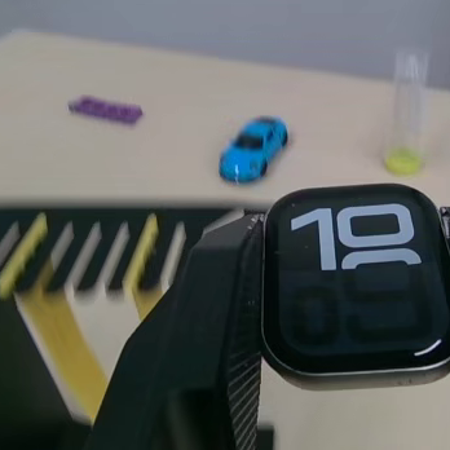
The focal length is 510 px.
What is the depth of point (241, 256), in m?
0.077
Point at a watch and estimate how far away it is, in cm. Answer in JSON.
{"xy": [362, 309], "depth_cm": 8.7}
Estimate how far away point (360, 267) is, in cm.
9.2
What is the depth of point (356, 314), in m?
0.086
